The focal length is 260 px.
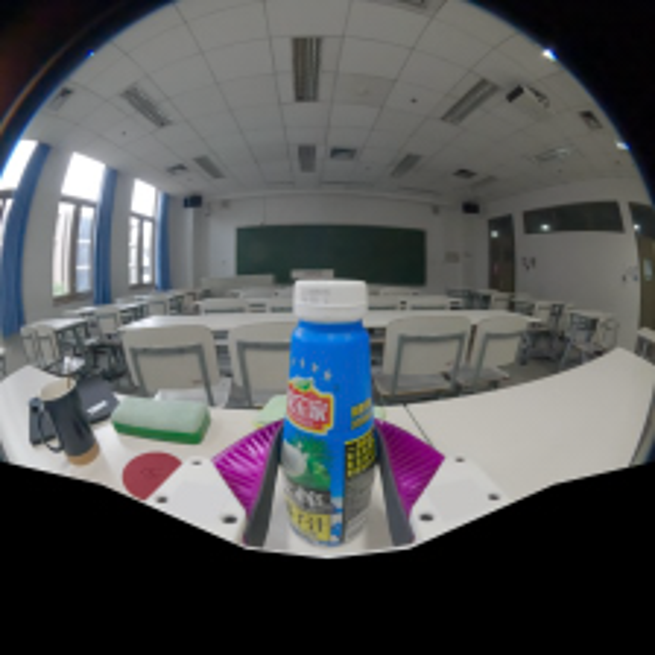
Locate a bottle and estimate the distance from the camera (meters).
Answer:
[328, 410], 0.110 meters

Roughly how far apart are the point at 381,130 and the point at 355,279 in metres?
3.562

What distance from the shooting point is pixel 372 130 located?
2.587m

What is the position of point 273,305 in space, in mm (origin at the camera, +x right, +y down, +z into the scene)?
(-417, -161, 1929)

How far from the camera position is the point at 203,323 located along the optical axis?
115.1 centimetres

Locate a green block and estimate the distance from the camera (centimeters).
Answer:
[162,419], 28.6 centimeters

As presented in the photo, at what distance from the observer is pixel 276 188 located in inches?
198.99

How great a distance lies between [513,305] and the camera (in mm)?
3473

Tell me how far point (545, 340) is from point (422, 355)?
351.2cm

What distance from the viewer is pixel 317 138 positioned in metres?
2.872

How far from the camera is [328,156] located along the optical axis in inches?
138.49

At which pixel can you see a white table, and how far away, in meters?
[527, 425], 0.281 meters

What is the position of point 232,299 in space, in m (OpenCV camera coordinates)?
(-0.785, -0.221, 2.003)

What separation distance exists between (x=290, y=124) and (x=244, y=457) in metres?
3.505

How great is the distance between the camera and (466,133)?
2.194 m

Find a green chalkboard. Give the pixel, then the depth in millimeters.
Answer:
(328, 255), 5650 millimeters

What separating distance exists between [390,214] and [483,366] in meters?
5.365

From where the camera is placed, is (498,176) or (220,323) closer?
(220,323)

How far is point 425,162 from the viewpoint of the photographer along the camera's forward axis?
136.21 inches

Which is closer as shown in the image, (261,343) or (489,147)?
(261,343)

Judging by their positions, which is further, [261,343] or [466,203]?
[466,203]
